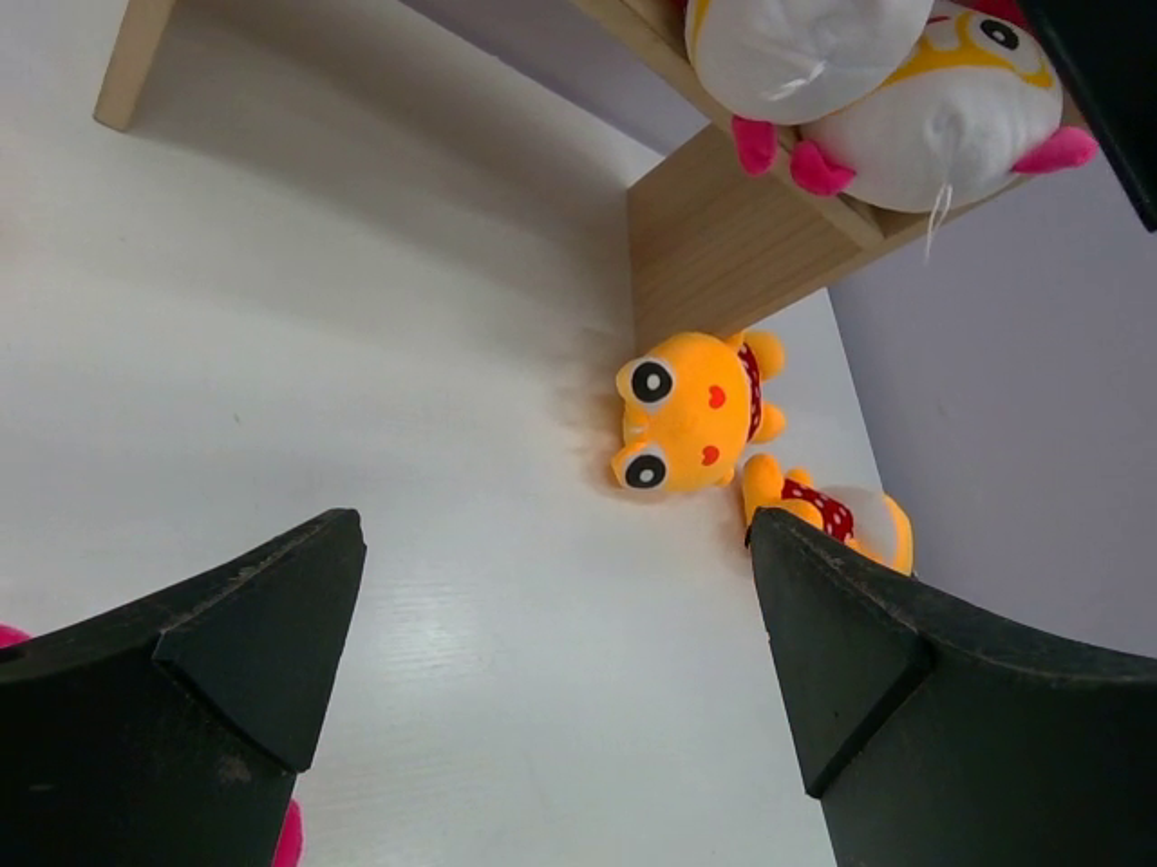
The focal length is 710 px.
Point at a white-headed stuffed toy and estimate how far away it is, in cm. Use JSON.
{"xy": [962, 121], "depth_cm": 33.0}
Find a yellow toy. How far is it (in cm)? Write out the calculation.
Position in the image: (693, 392)
Edge pixels: (697, 335), (697, 488)
Size in the image = 488 - 335 = 153 px
True size: about 10.8 cm
Depth = focal length * true size / size in the image = 710 * 10.8 / 153 = 50.1 cm
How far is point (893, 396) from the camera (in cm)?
87.9
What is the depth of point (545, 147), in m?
0.59
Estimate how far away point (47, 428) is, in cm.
28.9
